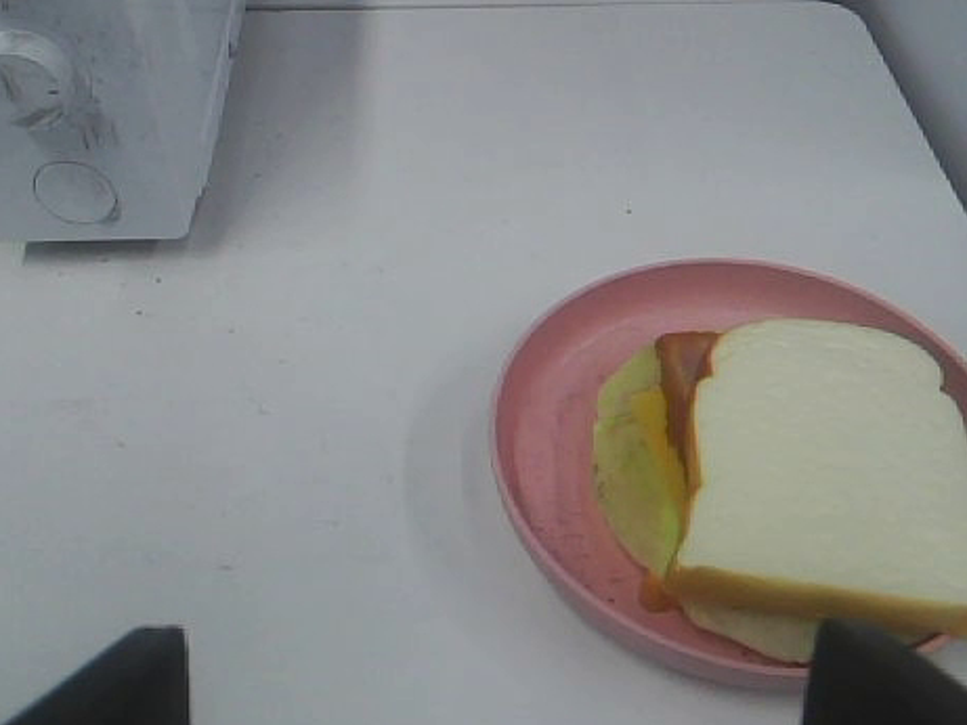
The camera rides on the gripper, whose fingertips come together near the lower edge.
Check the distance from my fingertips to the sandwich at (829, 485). 27.9 cm
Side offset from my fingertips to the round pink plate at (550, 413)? 3.0 cm right
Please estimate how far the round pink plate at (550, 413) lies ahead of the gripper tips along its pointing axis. 32.1 cm
